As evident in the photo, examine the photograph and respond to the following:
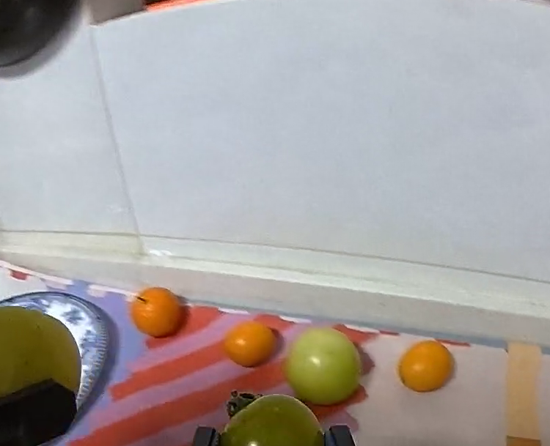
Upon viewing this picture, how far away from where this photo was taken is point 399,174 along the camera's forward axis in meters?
0.287

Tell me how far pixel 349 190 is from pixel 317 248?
55 mm

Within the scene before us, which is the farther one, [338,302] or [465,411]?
[338,302]

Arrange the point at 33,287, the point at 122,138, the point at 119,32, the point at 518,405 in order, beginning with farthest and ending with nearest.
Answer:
the point at 33,287 > the point at 122,138 > the point at 119,32 > the point at 518,405

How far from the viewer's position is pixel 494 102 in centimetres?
24.3

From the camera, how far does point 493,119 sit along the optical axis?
24.8 cm

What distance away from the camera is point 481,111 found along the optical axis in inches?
9.78

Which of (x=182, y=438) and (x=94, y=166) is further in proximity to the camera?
(x=94, y=166)

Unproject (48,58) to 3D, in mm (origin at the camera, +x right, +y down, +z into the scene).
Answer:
(-185, -147, 329)

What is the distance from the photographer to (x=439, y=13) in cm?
23.1

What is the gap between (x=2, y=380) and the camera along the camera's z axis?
11.8cm

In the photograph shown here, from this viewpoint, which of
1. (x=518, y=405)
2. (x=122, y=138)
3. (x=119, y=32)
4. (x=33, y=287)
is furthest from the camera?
(x=33, y=287)

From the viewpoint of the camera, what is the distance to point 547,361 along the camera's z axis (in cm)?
27.4

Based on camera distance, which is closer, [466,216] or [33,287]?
[466,216]

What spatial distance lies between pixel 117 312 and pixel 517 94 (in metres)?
0.356

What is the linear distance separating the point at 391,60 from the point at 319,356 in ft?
0.614

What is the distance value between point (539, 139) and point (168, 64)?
248 mm

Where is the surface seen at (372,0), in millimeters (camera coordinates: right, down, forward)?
(56, -134, 240)

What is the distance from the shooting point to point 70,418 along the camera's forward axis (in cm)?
12.5

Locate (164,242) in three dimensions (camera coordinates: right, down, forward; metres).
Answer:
(-0.095, 0.015, 0.383)

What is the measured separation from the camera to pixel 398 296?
0.311 m

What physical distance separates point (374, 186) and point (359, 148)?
0.092ft

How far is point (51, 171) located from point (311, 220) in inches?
9.75
